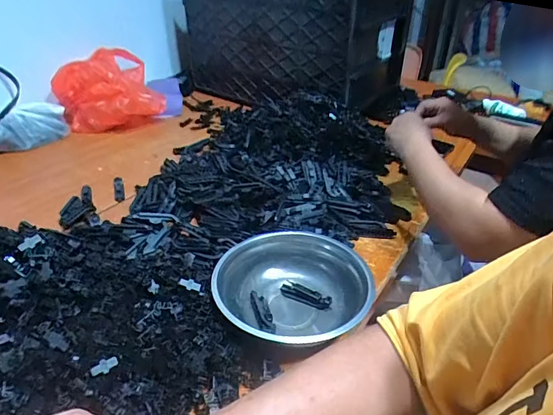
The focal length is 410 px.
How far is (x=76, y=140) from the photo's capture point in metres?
1.064

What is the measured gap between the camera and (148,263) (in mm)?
549

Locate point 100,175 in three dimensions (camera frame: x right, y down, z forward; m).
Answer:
(-0.382, -0.070, 0.881)

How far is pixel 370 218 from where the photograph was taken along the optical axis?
0.732m

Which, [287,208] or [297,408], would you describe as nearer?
[297,408]

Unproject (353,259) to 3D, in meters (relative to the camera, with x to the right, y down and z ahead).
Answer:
(0.109, 0.074, 0.576)

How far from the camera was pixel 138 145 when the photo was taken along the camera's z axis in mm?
1014

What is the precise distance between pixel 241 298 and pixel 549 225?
0.399 metres

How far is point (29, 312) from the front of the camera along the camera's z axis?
0.424m

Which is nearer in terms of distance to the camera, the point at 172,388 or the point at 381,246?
the point at 172,388

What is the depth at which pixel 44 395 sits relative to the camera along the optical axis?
15.46 inches

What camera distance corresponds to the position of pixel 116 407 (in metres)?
0.406

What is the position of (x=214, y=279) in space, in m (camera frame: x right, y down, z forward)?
(-0.080, 0.093, 0.519)

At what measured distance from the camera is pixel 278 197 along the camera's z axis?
741mm

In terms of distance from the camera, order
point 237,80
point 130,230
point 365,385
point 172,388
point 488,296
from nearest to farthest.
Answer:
point 488,296
point 365,385
point 172,388
point 130,230
point 237,80

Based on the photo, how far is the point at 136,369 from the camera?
1.416 feet

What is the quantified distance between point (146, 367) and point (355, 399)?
239mm

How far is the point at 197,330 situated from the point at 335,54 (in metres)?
0.925

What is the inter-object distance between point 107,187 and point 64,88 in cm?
39.8

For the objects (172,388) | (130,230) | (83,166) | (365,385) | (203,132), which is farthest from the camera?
(203,132)

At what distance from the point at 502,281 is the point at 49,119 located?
1.096 m

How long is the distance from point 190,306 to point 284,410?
0.791ft

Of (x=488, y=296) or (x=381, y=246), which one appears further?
(x=381, y=246)
